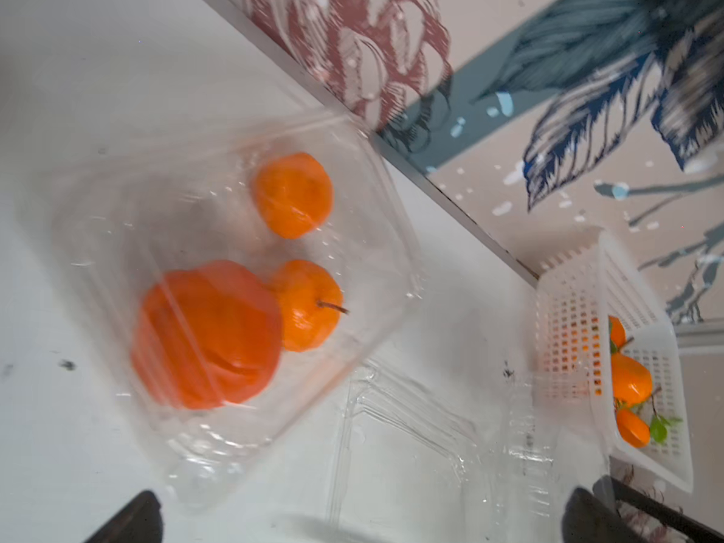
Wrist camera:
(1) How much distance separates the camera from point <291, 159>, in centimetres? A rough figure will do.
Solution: Close to 29 cm.
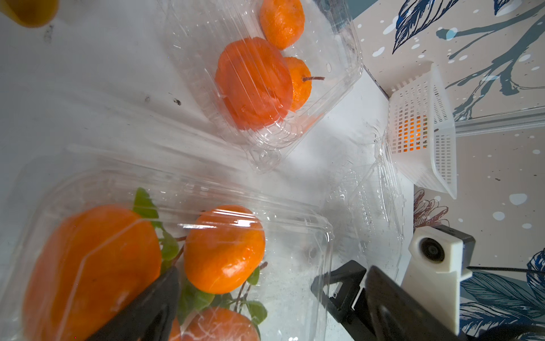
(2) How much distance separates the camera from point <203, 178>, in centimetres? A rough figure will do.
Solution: Close to 19 cm.
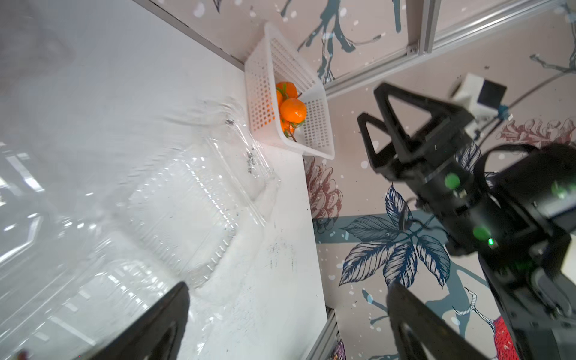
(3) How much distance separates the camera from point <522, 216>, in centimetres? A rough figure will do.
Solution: Close to 21 cm.
